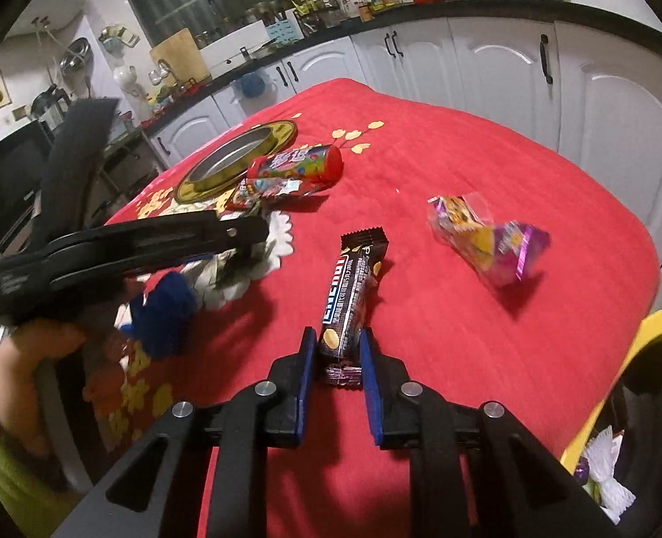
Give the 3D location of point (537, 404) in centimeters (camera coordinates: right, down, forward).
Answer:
(8.1, 5.4, 7.5)

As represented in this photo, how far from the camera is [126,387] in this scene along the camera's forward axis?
15.0 centimetres

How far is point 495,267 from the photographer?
0.107 m

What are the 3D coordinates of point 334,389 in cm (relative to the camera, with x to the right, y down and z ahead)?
(0.1, 5.3, 11.2)

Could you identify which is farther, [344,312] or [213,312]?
[213,312]

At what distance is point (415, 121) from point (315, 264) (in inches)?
7.43

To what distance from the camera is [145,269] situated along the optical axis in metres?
0.098

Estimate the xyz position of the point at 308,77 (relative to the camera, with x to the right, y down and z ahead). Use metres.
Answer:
(-0.130, -1.039, 1.216)

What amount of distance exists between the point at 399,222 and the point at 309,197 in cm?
8.5

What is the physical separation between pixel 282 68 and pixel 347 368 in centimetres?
154.5

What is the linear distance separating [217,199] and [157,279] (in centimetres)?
10.9

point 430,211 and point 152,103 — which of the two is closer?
point 430,211

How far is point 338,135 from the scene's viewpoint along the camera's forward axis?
0.878ft

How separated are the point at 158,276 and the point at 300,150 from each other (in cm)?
17.8

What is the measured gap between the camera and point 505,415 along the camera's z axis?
60mm

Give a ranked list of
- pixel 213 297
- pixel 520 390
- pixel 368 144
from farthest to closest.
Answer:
pixel 368 144 > pixel 213 297 > pixel 520 390

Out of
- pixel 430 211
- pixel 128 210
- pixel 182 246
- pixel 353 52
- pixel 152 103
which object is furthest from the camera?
pixel 152 103

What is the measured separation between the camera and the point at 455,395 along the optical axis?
91 millimetres

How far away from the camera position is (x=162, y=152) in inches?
48.42

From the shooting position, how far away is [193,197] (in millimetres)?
301

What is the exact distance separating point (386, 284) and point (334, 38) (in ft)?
5.220

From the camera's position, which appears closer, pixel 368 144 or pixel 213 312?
pixel 213 312

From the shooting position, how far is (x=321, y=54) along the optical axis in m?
1.144
